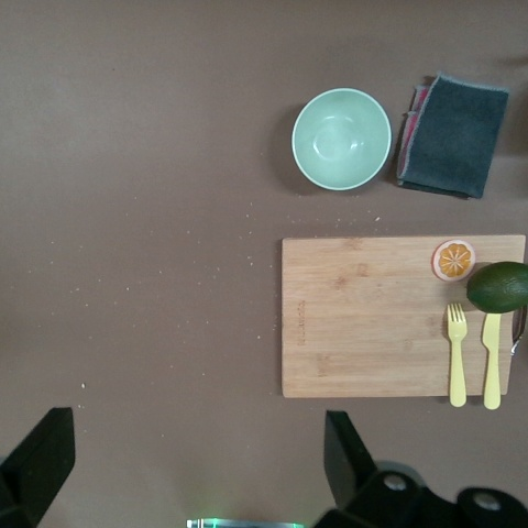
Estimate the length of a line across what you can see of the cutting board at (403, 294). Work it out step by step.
True span ≈ 23.4 cm
Edges: (402, 237), (405, 395)
Span in the image = sqrt((405 - 402)^2 + (395 - 237)^2) = 158 px
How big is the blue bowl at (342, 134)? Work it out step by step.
True span ≈ 12.0 cm
Edges: (341, 88), (341, 189)
Span in the image = 189 - 88 = 101 px
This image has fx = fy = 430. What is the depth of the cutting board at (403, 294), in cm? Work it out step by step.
Depth = focal length * true span / span in the image = 430 * 23.4 / 158 = 63.7 cm
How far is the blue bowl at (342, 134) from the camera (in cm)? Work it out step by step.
Depth = focal length * true span / span in the image = 430 * 12.0 / 101 = 51.1 cm
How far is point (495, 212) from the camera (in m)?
0.577
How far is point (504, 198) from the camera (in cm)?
57.3
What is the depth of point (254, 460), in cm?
67.4
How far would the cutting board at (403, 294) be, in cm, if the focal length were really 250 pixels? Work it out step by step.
Depth = focal length * true span / span in the image = 250 * 23.4 / 158 = 37.0 cm
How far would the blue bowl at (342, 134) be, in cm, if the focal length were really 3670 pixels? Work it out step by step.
Depth = focal length * true span / span in the image = 3670 * 12.0 / 101 = 436.0 cm
